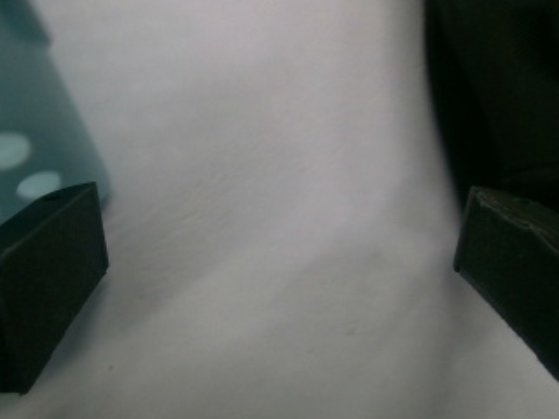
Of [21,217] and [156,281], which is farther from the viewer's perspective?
[156,281]

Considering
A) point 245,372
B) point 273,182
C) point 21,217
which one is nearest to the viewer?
point 21,217

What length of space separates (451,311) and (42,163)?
0.352 feet

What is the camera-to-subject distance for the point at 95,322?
3.73 inches

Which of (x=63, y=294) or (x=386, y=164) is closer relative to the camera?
(x=63, y=294)

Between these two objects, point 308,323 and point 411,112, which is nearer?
point 308,323

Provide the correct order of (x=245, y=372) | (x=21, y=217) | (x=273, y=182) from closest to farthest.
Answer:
(x=21, y=217), (x=245, y=372), (x=273, y=182)

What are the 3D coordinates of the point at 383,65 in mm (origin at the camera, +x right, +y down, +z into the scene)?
(38, -53, 143)

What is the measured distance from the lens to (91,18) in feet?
0.45

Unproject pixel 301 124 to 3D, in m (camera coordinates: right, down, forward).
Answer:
(0.007, -0.028, 0.127)

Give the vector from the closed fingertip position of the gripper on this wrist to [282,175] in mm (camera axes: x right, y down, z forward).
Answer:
(-2, -13, 6)

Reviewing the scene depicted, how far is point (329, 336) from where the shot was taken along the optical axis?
100 mm

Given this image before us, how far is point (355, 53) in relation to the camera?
5.66 inches

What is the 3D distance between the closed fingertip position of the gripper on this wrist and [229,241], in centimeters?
1.9

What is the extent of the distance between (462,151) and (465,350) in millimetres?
58

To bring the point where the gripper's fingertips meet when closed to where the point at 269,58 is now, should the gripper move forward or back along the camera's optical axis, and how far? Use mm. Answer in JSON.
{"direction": "forward", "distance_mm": 26}

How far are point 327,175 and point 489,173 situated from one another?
44 mm

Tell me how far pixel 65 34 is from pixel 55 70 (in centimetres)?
1.8

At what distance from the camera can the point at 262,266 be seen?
0.347 ft

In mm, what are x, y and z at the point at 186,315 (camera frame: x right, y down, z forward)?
(-25, 28, 98)

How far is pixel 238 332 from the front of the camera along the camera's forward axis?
98mm

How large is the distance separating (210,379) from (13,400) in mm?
47

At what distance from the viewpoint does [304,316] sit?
0.10 meters

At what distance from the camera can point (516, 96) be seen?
0.11 metres

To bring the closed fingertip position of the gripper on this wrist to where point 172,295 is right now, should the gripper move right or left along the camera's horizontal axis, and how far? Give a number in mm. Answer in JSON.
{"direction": "left", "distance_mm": 32}

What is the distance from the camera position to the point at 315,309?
0.335ft

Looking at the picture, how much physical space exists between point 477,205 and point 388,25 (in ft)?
0.33
